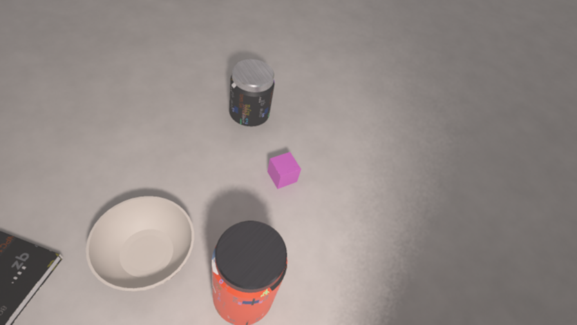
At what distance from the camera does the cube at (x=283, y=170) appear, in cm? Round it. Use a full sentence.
Seen from the camera, the cube at (x=283, y=170) lies at a depth of 56 centimeters.
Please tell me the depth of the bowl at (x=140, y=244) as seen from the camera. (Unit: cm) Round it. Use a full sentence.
The range from the camera to the bowl at (x=140, y=244) is 49 centimeters.
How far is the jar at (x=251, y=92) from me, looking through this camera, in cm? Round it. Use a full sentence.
Seen from the camera, the jar at (x=251, y=92) lies at a depth of 58 centimeters.
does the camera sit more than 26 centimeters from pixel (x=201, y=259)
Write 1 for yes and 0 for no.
1
